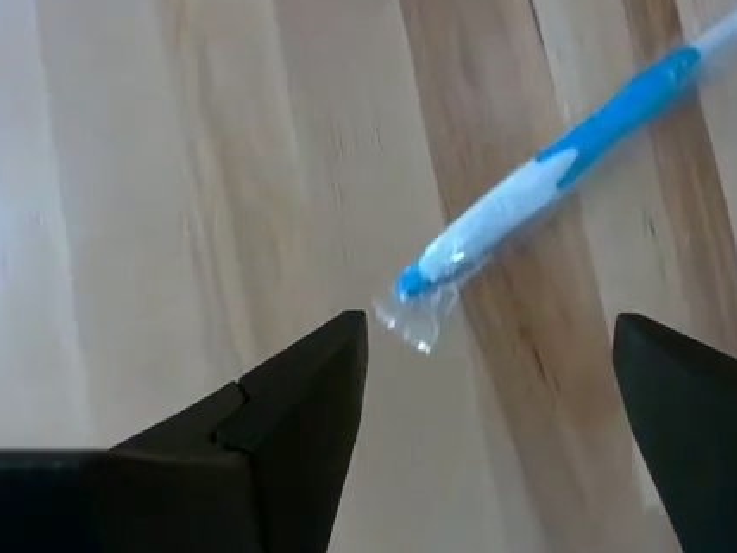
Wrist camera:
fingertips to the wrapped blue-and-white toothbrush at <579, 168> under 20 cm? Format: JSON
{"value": true}

